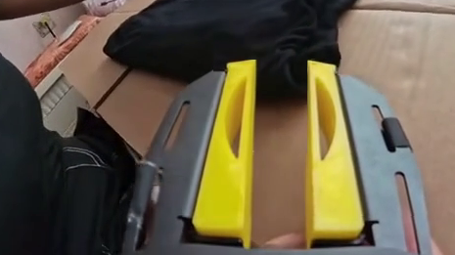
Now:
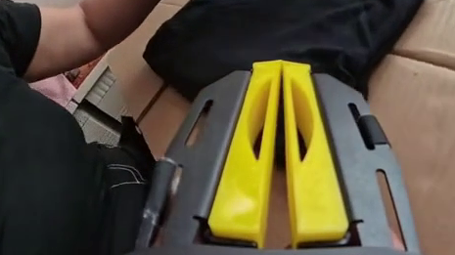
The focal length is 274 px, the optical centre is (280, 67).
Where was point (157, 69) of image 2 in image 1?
[119, 58]
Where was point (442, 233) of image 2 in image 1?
[435, 116]
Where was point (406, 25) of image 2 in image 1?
out of view
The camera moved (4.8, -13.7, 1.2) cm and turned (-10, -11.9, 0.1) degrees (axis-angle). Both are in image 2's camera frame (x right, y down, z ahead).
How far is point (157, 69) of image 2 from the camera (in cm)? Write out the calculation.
Match in image 1: (119, 58)
Lens distortion: too large to triangulate
Depth by eye ≈ 62.2 cm
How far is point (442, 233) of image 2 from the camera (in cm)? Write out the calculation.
Match in image 1: (435, 116)
Lens distortion: too large to triangulate
Depth by eye ≈ 18.7 cm
